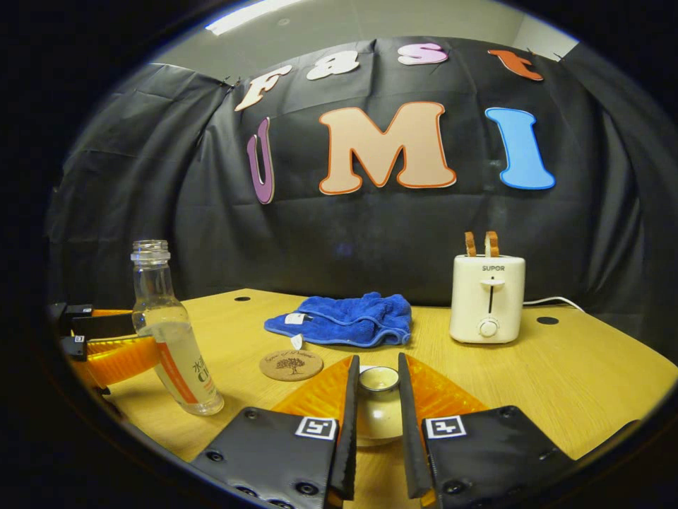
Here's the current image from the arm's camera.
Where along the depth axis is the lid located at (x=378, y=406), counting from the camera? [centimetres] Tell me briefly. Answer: The camera is 9.5 centimetres from the lid located at (x=378, y=406).
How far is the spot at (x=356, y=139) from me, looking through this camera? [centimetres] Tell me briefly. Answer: Close to 61.0 centimetres.
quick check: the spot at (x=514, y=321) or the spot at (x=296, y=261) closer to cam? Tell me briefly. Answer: That would be the spot at (x=514, y=321).
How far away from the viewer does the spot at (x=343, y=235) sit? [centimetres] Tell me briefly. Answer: I'd say 67.0 centimetres.
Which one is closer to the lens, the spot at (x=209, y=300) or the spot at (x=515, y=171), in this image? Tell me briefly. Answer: It's the spot at (x=515, y=171).
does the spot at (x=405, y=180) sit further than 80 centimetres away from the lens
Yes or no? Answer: no
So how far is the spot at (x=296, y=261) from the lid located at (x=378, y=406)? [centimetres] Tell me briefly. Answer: About 67.8 centimetres, straight-line.
